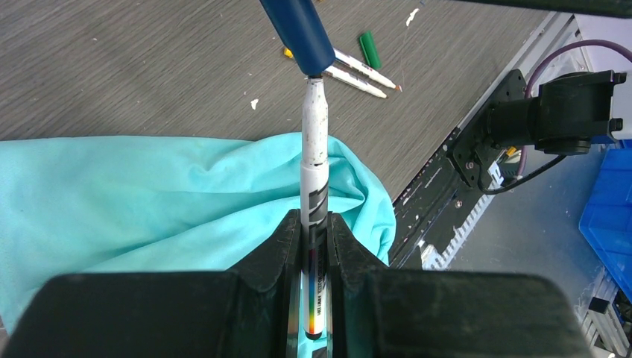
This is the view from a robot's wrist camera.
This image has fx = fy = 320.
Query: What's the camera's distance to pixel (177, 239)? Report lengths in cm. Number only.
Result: 25.7
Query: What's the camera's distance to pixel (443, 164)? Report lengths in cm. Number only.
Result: 42.6
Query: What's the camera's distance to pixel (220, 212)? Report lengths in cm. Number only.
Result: 28.2
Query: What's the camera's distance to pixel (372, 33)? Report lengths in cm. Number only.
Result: 36.5
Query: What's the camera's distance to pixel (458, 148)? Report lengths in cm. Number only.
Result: 42.7
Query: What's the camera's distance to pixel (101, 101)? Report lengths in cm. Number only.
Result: 24.7
